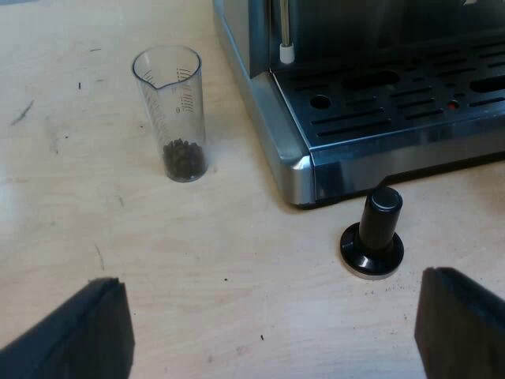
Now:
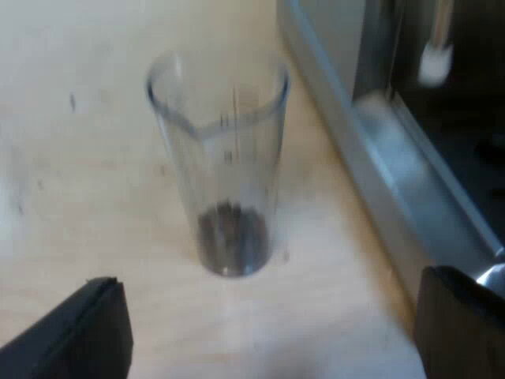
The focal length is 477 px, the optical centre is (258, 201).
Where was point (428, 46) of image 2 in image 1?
[281, 45]
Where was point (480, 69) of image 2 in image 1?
[322, 58]
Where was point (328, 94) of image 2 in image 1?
[240, 76]
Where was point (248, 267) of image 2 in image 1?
[193, 176]
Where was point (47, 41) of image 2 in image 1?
[56, 45]
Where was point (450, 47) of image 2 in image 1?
[292, 45]
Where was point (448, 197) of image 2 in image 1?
[292, 127]
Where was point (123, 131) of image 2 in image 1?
[114, 104]
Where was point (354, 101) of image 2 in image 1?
[252, 79]
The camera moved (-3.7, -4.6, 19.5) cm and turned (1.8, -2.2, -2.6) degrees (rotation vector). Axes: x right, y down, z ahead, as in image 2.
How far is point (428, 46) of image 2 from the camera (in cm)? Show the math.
In image 1: (281, 45)
Lens distortion: small
With the camera's turn undone = (281, 45) rotated by (-1.8, 2.2, 2.6) degrees = (306, 63)
Parallax in x = 306 - 428 = -122 px
Pixels from centre = 306 - 258 = 48 px
Depth = (focal length * move right - pixels from centre * move ahead) / parallax = (477 * (-3.7) - 48 * 19.5) / (-122) = (-1764.9 - 936) / (-122) = -2700.9 / (-122) = 22.1 cm
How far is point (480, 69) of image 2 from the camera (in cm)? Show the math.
In image 1: (322, 58)
Lens distortion: small
With the camera's turn undone = (322, 58) rotated by (-1.8, 2.2, 2.6) degrees = (346, 77)
Parallax in x = 346 - 480 = -134 px
Pixels from centre = 346 - 258 = 88 px
Depth = (focal length * move right - pixels from centre * move ahead) / parallax = (477 * (-3.7) - 88 * 19.5) / (-134) = (-1764.9 - 1716) / (-134) = -3480.9 / (-134) = 26.0 cm
